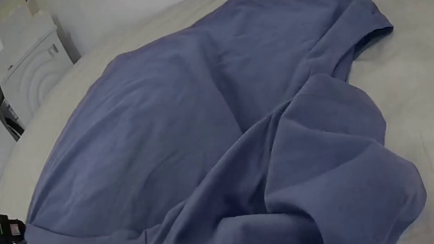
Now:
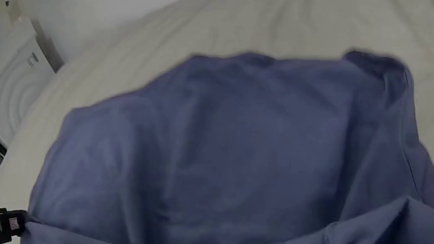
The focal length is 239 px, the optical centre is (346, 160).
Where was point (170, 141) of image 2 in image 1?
[225, 29]
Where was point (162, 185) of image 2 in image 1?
[219, 45]
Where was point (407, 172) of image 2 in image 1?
[364, 14]
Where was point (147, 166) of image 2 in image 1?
[207, 41]
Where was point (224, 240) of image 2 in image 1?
[261, 51]
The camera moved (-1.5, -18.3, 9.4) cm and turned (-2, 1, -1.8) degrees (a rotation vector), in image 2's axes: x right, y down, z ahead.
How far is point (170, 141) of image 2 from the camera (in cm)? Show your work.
Match in image 1: (225, 29)
Lens distortion: too large to triangulate
Depth by eye ≈ 17.3 cm
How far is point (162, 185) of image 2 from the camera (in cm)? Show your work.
Match in image 1: (219, 45)
Lens distortion: too large to triangulate
Depth by eye ≈ 15.6 cm
